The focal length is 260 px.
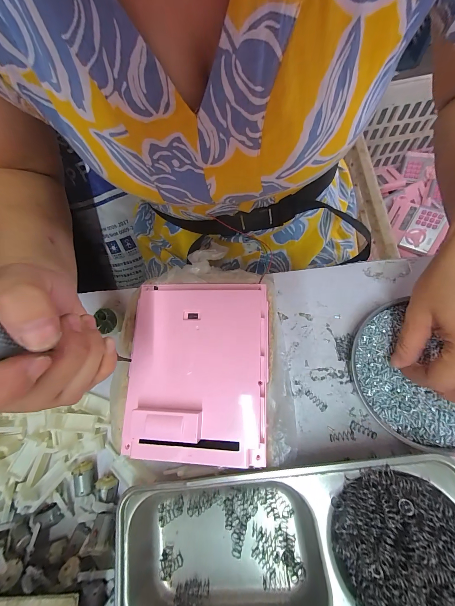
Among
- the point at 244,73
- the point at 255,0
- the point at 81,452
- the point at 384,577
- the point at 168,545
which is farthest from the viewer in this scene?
the point at 81,452

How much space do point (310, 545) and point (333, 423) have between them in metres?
0.097

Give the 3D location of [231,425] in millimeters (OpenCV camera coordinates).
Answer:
(3, 102, 216)

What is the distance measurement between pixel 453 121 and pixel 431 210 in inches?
24.98

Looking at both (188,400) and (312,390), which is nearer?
(188,400)

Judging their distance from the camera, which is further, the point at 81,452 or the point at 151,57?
the point at 81,452

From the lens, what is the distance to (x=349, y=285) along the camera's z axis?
0.289 metres

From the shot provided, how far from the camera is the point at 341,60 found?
0.506ft

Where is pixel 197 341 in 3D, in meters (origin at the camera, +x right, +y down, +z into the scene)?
(-0.027, 0.035, 0.236)

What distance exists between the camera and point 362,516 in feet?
0.623

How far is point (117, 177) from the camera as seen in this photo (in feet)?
0.700

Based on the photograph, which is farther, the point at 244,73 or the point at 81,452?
the point at 81,452

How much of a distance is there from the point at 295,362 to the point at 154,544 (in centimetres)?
21.5

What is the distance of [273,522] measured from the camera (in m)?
0.231

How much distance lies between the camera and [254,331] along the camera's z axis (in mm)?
230

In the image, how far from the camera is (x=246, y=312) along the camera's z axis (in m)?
0.242

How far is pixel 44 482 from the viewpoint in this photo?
25.3 centimetres

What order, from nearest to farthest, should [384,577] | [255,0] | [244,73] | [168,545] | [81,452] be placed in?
[255,0] → [244,73] → [384,577] → [168,545] → [81,452]

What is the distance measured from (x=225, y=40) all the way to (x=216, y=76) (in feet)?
0.053

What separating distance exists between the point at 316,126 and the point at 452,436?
0.904 feet

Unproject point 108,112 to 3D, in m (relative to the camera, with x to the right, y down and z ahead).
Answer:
(-0.079, -0.126, 0.171)

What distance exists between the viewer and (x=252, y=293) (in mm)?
253
